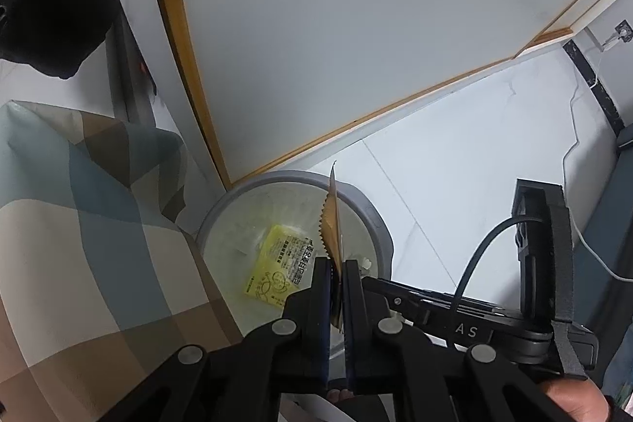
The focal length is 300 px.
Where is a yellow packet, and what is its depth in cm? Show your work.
Location: (281, 268)
Endpoints: (257, 256), (303, 275)
Size in pixels = sqrt((303 - 257)**2 + (275 - 256)**2) = 50 px
Real size ~ 7.5 cm
Depth = focal length * real size / size in pixels = 300 * 7.5 / 50 = 45.0 cm
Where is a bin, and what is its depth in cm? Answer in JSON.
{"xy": [373, 214], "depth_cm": 32.7}
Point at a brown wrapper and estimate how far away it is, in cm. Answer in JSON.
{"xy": [332, 224], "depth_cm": 11.3}
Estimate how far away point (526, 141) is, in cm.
70.5
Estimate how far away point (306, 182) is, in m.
0.323
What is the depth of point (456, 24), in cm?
31.0
